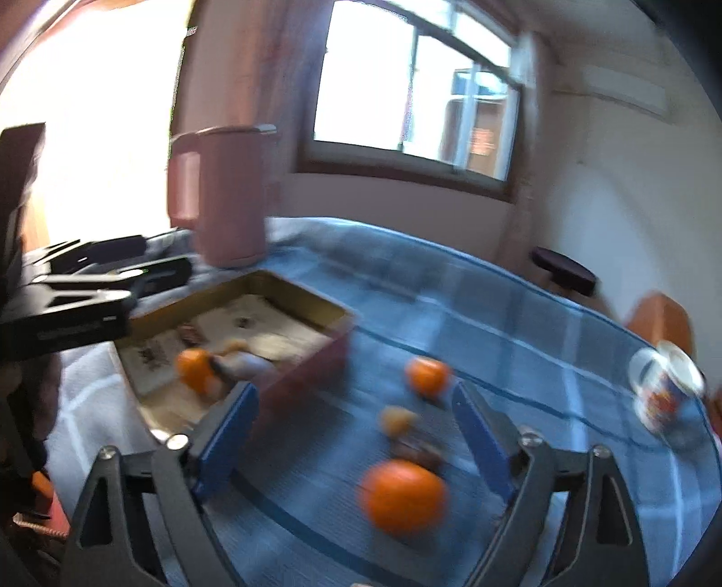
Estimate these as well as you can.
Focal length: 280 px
**Which sits in front relative to the camera, the small tan fruit near x=397, y=419 or the large orange mandarin near x=404, y=496?**
the large orange mandarin

**Determine whether the blue plaid-clothed worktop near x=520, y=335 is located at a distance greater than 6 inches from the camera.**
yes

**camera to point x=182, y=404 longer than camera to point x=496, y=246?**
no

**the depth at point x=453, y=340, in inches?**
12.3 inches

**Give me the depth of point x=284, y=176. Answer in inches.**
42.8 inches

**what depth is point x=502, y=239 at
Answer in inches.**
87.4 inches

